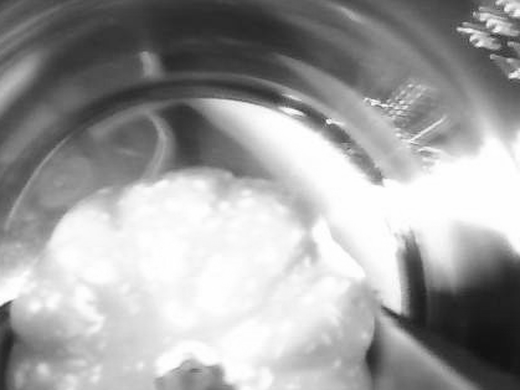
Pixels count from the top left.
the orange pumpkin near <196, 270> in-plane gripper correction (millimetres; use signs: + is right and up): [+1, +24]
